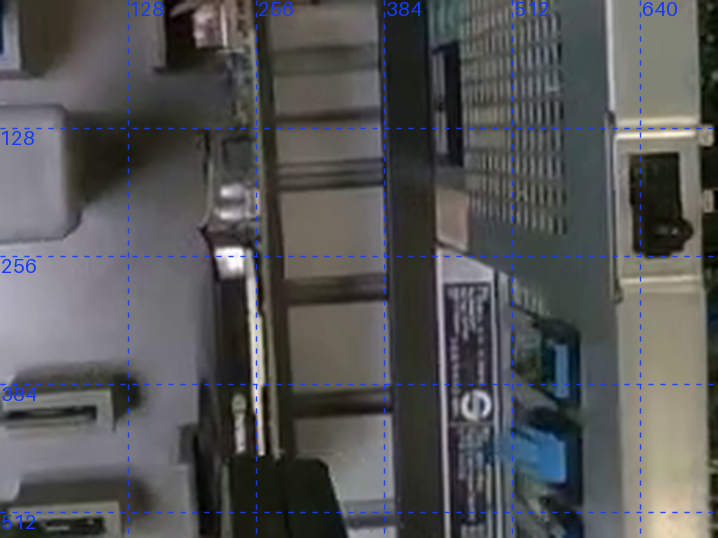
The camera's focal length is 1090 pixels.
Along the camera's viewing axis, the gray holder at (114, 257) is 35.9 centimetres out.
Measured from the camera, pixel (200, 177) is 36.0 centimetres away.
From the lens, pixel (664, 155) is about 21.2 centimetres away.
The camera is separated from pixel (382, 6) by 35.5 centimetres.
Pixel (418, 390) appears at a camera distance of 37.1 centimetres.
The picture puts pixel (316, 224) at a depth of 37.5 centimetres.
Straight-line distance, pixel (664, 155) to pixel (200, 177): 18.5 centimetres.
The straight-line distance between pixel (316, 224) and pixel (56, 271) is 9.0 centimetres.
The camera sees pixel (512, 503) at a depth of 37.0 centimetres.
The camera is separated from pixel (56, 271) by 35.7 centimetres.
